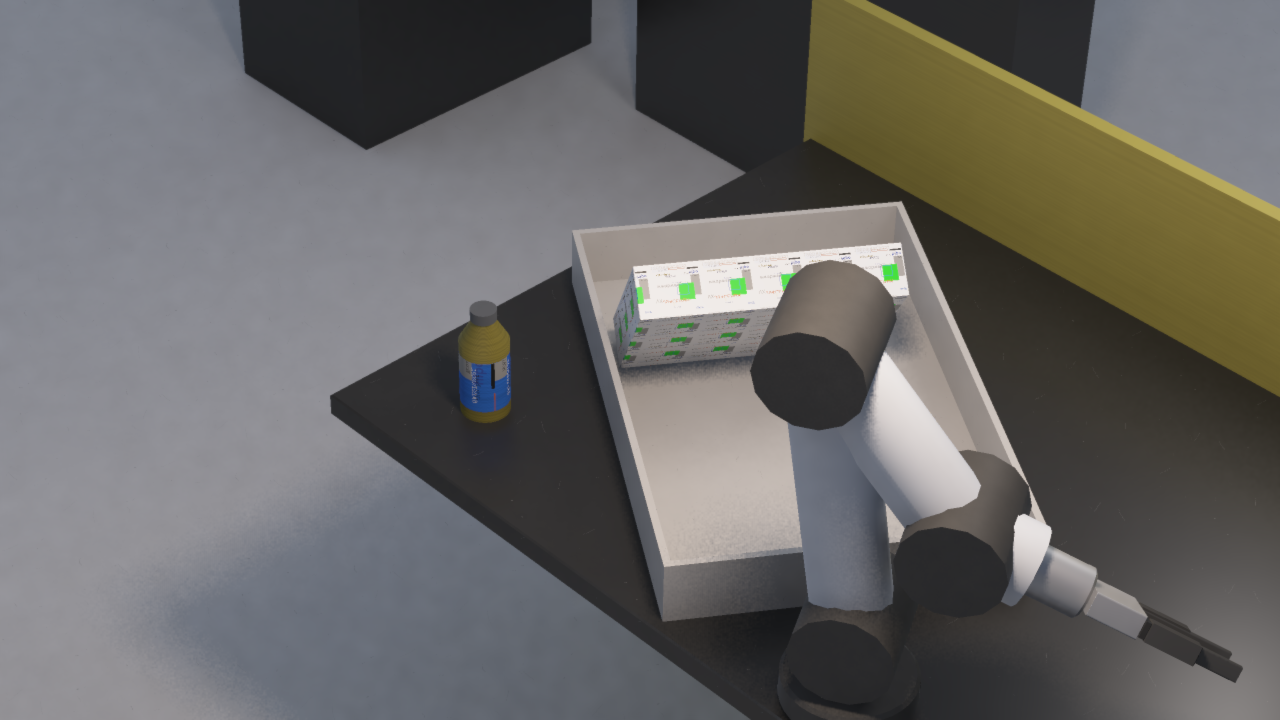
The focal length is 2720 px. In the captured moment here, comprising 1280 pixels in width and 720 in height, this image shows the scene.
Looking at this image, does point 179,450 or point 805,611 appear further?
point 179,450

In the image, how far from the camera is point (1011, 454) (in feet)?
9.47

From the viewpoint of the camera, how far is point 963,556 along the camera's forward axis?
246.8cm

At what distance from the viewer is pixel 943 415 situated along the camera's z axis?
3054 millimetres

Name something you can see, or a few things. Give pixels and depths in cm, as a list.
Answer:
- bottle [484, 366]: 298.7 cm

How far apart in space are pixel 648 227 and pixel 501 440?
35.7cm

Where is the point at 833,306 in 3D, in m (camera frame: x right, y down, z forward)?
(0.171, -0.047, 2.412)

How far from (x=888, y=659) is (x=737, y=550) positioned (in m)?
0.33

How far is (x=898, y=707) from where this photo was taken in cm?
264.2

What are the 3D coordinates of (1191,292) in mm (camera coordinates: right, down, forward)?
(634, -78, 3128)

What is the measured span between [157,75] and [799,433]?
272.7 cm

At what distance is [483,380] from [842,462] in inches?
24.93

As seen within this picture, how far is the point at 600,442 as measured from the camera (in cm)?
301.1

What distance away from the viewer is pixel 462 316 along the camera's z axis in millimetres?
4373

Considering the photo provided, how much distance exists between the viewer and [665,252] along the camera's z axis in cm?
323.8

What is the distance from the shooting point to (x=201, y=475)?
13.280ft

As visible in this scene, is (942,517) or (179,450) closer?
(942,517)
